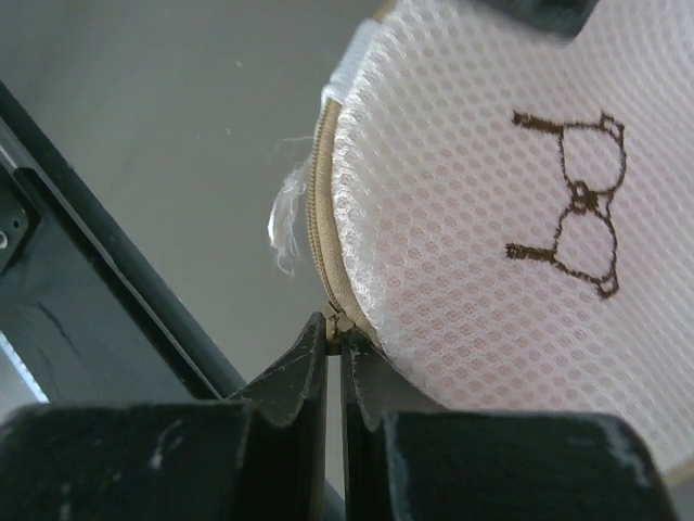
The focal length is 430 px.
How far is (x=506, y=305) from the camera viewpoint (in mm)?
112

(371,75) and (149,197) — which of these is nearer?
(371,75)

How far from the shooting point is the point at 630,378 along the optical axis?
0.116 m

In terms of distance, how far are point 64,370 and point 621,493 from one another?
390 mm

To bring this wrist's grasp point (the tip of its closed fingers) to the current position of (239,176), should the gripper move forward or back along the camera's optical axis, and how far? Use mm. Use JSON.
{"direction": "forward", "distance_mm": 113}

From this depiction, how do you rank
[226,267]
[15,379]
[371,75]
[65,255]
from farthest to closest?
[15,379]
[65,255]
[226,267]
[371,75]

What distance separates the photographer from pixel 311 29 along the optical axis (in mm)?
236

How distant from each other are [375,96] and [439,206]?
3.1 cm

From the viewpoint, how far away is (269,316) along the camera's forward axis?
0.264m

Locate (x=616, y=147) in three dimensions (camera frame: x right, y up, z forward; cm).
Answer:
(7.7, 3.3, 12.0)

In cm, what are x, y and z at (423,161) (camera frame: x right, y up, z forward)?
(1.9, 2.6, 10.7)

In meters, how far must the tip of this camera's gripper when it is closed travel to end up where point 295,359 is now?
0.051

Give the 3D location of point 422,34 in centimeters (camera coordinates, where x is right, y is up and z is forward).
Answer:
(1.9, 5.6, 10.4)

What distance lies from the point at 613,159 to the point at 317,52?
0.173 metres

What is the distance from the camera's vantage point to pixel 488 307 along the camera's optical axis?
11.1cm

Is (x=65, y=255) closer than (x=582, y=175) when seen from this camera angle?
No

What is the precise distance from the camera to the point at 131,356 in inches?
12.04

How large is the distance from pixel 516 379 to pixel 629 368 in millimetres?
34

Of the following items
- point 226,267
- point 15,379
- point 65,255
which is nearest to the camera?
point 226,267

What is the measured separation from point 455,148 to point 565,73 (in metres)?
0.039

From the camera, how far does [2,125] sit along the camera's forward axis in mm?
337

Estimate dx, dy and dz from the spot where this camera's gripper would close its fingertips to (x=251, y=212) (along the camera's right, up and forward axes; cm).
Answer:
(-5.5, 5.2, 11.3)

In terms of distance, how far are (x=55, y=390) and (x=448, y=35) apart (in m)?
0.379

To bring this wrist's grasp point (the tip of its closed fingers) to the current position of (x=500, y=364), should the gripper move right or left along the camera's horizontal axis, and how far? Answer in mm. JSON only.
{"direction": "right", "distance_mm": 44}

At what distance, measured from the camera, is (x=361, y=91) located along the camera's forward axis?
0.101 m

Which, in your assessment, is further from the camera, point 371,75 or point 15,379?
point 15,379

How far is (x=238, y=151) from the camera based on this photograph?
261 millimetres
